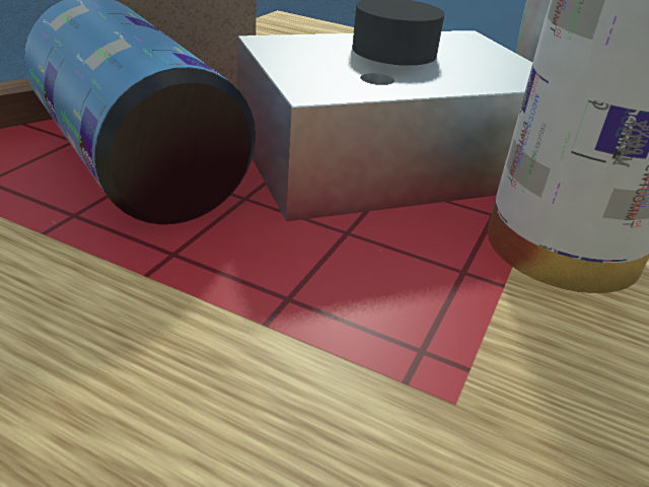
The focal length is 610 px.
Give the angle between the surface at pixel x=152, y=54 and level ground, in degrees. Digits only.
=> 3
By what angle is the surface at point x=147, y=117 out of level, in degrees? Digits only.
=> 90
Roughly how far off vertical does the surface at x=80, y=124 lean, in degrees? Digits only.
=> 15
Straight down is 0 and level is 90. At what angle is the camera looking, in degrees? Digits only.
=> 56
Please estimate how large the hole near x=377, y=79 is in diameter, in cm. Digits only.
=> 1.5
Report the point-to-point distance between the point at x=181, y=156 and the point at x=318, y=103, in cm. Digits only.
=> 5.8
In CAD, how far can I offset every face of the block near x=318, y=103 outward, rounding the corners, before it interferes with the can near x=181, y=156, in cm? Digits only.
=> 1.0
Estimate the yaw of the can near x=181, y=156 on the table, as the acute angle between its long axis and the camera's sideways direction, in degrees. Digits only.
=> 56
